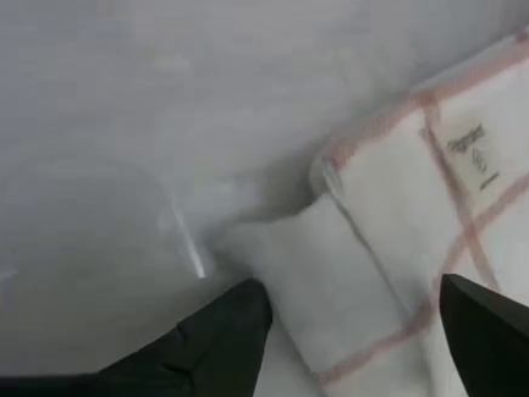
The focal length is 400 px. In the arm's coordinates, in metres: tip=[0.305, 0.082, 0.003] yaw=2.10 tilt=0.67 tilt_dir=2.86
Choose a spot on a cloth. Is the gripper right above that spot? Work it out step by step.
Cloth: pixel (519, 183)
Going straight down, the gripper lands at: (350, 289)
Gap right in the image ≈ 0.078 m
Gap up in the image ≈ 0.037 m
Image right, in the arm's axes = (cos(yaw), sin(yaw)) = (cos(2.10), sin(2.10)) = (-0.505, 0.863)
Image up, in the arm's axes = (-sin(yaw), cos(yaw)) = (-0.863, -0.505)
Move = gap right × image right + gap up × image up = 0.078 × (-0.505, 0.863) + 0.037 × (-0.863, -0.505) = (-0.071, 0.049) m
Goal = tip + move = (0.305, 0.082) + (-0.071, 0.049) = (0.234, 0.131) m
Length of the move = √((-0.071)² + 0.049²) = 0.086 m
Lined up (within 0.02 m)? 0.086 ≥ 0.02, so no
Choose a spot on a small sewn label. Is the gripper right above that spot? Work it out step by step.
Small sewn label: pixel (464, 139)
Going straight down, the gripper lands at: (350, 289)
Gap right in the image ≈ 0.044 m
Gap up in the image ≈ 0.048 m
Image right, in the arm's axes = (cos(yaw), sin(yaw)) = (cos(2.10), sin(2.10)) = (-0.505, 0.863)
Image up, in the arm's axes = (-sin(yaw), cos(yaw)) = (-0.863, -0.505)
Move = gap right × image right + gap up × image up = 0.044 × (-0.505, 0.863) + 0.048 × (-0.863, -0.505) = (-0.064, 0.014) m
Goal = tip + move = (0.305, 0.082) + (-0.064, 0.014) = (0.241, 0.096) m
Length of the move = √((-0.064)² + 0.014²) = 0.066 m
Lined up (within 0.02 m)? 0.066 ≥ 0.02, so no
